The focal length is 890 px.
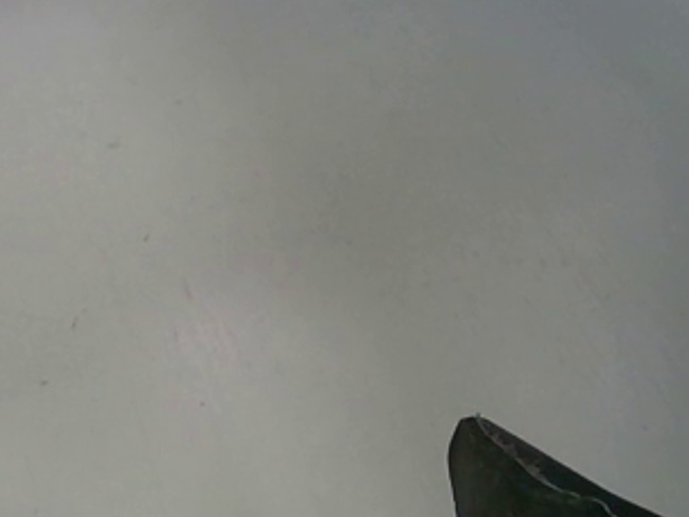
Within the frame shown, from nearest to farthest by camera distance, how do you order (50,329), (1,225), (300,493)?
(300,493) < (50,329) < (1,225)

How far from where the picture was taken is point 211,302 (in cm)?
41.0

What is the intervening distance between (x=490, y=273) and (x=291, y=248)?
94 millimetres

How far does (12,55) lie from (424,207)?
256 mm

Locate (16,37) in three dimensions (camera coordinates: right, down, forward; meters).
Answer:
(-0.193, -0.131, 0.517)

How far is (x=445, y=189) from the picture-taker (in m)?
0.46

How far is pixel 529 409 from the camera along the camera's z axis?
384 millimetres

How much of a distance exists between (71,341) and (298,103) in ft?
0.60

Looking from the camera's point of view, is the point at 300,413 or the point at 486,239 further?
the point at 486,239

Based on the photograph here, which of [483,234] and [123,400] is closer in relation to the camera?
[123,400]

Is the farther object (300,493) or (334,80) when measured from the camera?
(334,80)

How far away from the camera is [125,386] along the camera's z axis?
38.1cm

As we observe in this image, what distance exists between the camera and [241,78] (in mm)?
501

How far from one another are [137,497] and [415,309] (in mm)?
151

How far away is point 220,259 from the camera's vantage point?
1.394ft

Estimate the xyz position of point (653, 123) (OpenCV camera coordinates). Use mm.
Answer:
(159, -69, 490)

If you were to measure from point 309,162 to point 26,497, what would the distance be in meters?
0.22

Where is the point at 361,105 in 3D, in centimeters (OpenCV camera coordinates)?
(0.8, -8.1, 49.1)

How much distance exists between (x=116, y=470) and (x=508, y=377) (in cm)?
17.3

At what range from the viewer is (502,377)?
393 mm

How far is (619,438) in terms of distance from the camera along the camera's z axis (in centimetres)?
37.8

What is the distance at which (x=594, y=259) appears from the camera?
0.43m

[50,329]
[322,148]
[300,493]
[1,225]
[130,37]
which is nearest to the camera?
[300,493]
